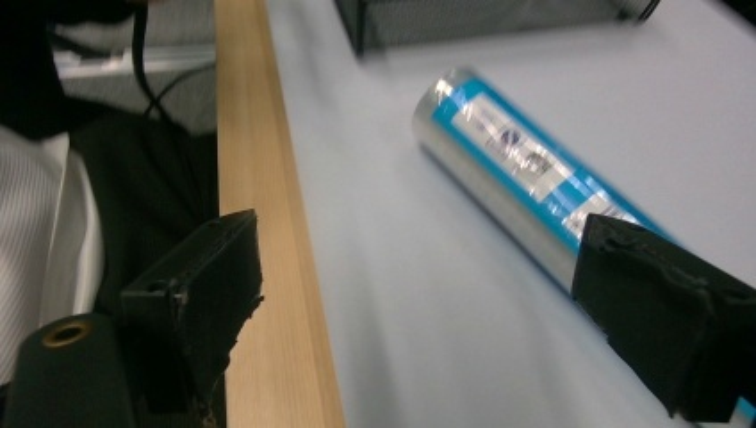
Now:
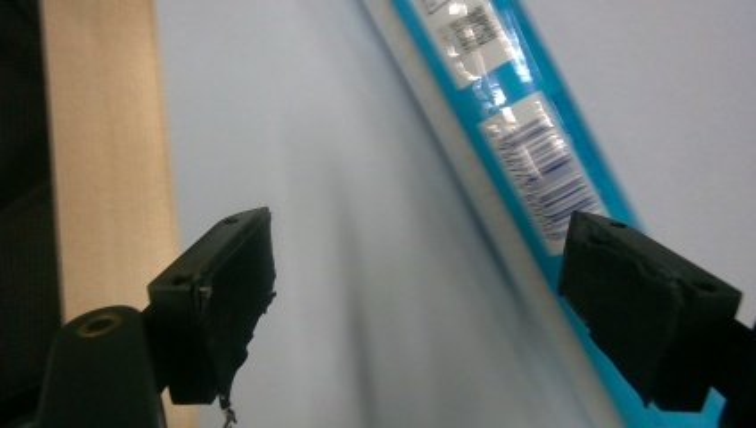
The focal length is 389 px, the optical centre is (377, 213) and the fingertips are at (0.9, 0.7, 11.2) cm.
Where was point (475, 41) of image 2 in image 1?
[540, 170]
